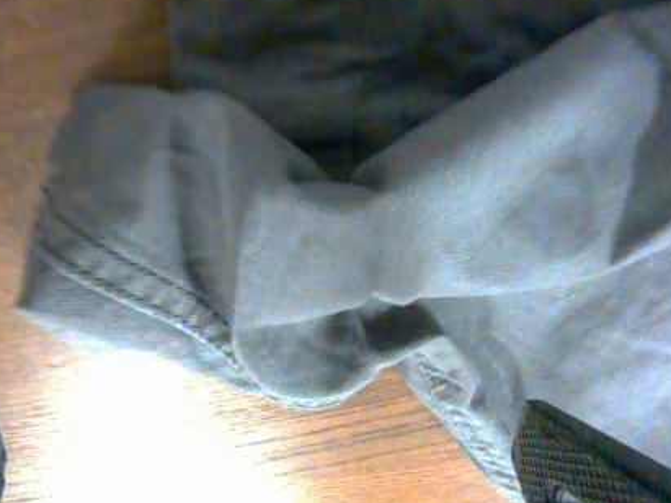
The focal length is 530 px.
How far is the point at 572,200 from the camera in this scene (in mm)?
149

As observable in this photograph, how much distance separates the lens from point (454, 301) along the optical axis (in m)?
0.184

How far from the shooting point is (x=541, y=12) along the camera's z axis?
0.152 m

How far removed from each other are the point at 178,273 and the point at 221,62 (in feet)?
0.207

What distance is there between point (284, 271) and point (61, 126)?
86 millimetres

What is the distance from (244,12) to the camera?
146 mm

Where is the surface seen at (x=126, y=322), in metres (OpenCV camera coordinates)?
(-0.057, 0.020, 0.140)

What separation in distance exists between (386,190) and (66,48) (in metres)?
0.103

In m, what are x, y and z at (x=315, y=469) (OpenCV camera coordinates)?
(-0.009, 0.095, 0.234)

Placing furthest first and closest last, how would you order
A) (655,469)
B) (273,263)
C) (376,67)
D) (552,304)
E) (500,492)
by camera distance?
(500,492) → (552,304) → (376,67) → (273,263) → (655,469)

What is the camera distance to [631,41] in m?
0.140

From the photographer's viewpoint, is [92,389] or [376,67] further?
[92,389]

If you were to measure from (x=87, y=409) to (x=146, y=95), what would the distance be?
0.141 metres

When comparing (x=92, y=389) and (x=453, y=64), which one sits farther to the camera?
(x=92, y=389)

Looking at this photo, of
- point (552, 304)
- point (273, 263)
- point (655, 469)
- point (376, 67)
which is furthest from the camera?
point (552, 304)

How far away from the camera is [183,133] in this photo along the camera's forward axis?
13.7cm

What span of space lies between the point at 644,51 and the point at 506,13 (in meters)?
0.035

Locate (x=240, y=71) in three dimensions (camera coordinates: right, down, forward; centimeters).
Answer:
(-2.8, -5.3, 15.3)

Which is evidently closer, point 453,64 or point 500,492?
point 453,64

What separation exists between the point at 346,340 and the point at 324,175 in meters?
0.050

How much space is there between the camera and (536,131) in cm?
13.9

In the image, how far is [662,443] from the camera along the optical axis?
0.218 m

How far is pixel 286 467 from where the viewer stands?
0.765 feet
